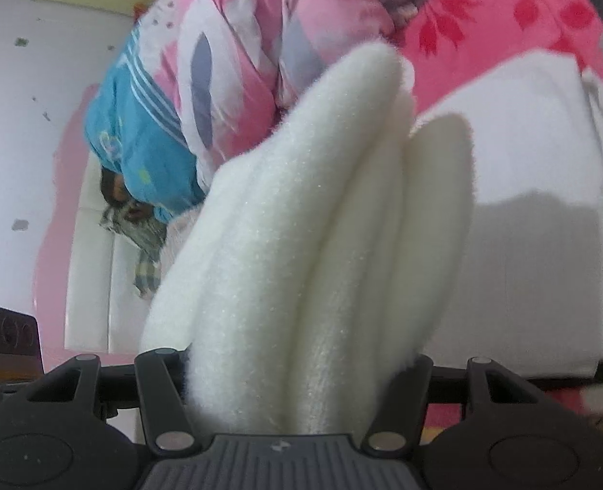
When you look at this photo, can you tell me which of the two, the flat white cloth at pixel (539, 196) or the blue cloth at pixel (140, 139), is positioned farther away from the camera that took it? Answer in JSON.

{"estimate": "blue cloth"}

Find the real distance, not the image one, between the blue cloth at pixel (140, 139) and the flat white cloth at pixel (539, 196). I need it in inches. Round it. Answer in JSON.

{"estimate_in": 37}

Can you tell me which is farther away, the white garment at pixel (322, 225) or the spot at (546, 348)? Answer in JSON.

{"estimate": "spot at (546, 348)"}

in the picture how much farther away the spot at (287, 41) is than the spot at (465, 375)
I need it in inches. Round it. Answer in JSON.

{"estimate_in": 18}

What's the camera depth reading for the spot at (514, 245) in inches? Round it. Answer in JSON.

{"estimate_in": 9}

Give an estimate of the distance between the white garment at pixel (322, 225) and the spot at (287, 41). I need it in inches. Round it. Answer in JSON.

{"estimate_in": 23}

Quick sanity check: the spot at (124, 222) more than 30 in out from the camera? Answer in JSON.

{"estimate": true}

Depth estimate for the spot at (100, 8), please. I need it in inches. Round it. Answer in JSON.

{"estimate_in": 66}

